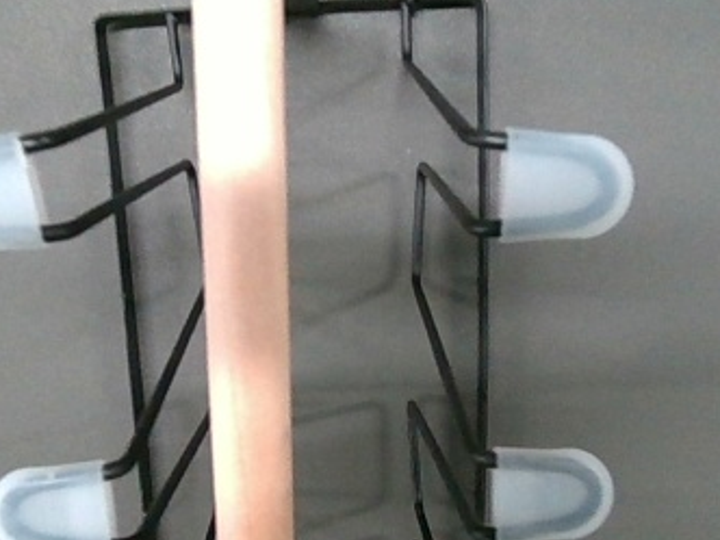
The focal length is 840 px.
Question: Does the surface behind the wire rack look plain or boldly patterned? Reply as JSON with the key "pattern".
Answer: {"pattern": "plain"}

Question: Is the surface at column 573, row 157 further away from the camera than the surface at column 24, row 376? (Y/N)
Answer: N

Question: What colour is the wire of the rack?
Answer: The wire is black.

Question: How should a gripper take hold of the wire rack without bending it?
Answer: Grip the frame gently

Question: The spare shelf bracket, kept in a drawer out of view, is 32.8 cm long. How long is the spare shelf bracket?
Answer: 32.8 cm

